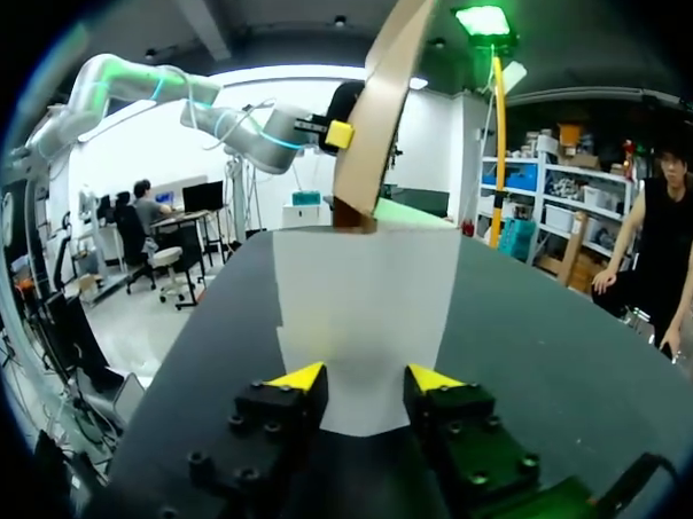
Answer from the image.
> Does the gap between the lens and point (391, 409) exceed 0.58 feet?
no
> Estimate the distance between the camera and point (328, 449).
0.4 feet
> What is the depth value of point (219, 206)?
5.9 feet
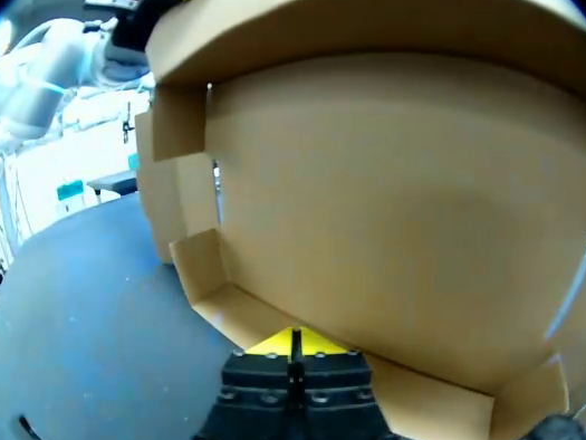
> Does the gap between the lens and point (372, 142) exceed 0.1 feet?
yes
> Estimate the distance between the camera and point (308, 392).
0.2 feet
> What is the depth value of point (162, 99)?
0.3 feet
